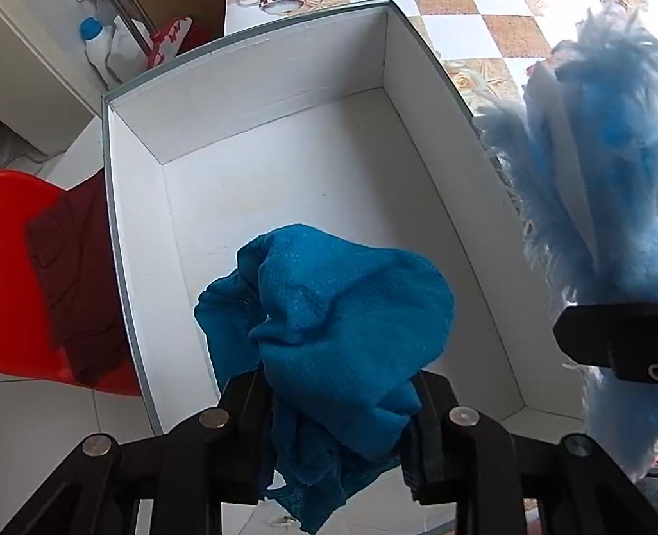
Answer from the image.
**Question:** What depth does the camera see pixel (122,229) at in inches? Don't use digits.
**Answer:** eight inches

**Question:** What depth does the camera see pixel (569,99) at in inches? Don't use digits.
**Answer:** three inches

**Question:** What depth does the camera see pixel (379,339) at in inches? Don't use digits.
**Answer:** three inches

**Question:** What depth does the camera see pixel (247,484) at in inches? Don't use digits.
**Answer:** three inches

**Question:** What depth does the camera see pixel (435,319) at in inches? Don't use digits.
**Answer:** three inches

